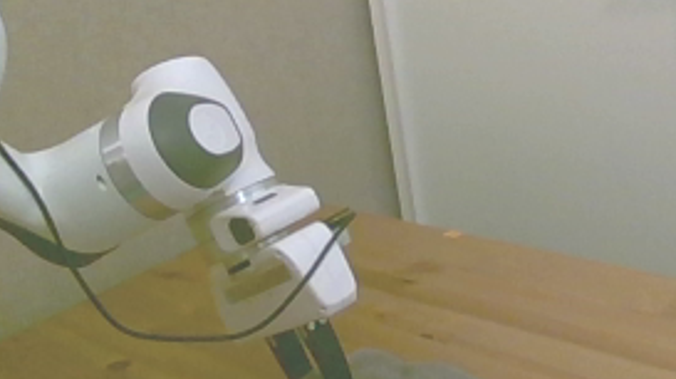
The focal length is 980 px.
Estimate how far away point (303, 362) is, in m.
0.89
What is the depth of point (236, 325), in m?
0.91
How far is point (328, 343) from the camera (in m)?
0.82
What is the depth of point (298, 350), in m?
0.89
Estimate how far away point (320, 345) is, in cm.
82.1
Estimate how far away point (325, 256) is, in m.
0.79
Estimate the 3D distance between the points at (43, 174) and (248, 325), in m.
0.24
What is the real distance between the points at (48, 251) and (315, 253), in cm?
21.0
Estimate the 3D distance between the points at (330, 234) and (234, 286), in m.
0.14
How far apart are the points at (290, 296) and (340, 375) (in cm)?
8.2
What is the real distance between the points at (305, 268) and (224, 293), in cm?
16.9
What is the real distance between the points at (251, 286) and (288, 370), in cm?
8.5
